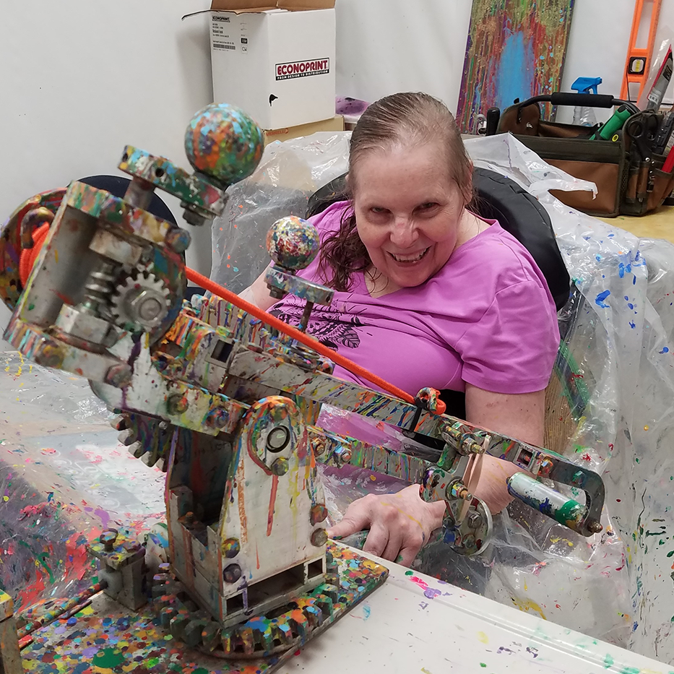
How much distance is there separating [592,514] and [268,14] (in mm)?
1911

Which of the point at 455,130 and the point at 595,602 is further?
the point at 455,130

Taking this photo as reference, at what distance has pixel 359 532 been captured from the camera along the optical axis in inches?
31.8

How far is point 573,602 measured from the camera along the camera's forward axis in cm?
95

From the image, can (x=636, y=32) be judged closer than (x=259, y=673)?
No

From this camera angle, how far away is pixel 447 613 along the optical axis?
2.09ft

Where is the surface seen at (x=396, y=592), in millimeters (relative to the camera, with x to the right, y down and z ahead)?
(56, 237, 669)

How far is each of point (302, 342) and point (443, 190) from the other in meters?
0.60

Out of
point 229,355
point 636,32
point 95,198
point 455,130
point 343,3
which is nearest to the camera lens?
point 95,198

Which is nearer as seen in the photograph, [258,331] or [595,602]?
[258,331]

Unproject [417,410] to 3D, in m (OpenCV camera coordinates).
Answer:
(0.07, 0.07, 0.65)

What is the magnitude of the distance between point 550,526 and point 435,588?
0.46 meters

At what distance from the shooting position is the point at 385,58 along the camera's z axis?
2690 mm

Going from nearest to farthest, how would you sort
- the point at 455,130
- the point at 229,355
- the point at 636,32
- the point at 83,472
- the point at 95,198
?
1. the point at 95,198
2. the point at 229,355
3. the point at 83,472
4. the point at 455,130
5. the point at 636,32

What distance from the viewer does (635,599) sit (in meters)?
1.23

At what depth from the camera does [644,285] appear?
1.34 m

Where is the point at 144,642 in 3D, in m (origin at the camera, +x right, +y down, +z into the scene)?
(-0.16, 0.25, 0.59)

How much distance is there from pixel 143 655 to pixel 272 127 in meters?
2.01

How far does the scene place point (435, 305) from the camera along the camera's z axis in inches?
47.5

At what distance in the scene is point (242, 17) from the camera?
87.8 inches

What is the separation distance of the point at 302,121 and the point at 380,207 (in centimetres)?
143

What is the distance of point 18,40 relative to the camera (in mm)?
1978

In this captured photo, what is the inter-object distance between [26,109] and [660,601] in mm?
2002
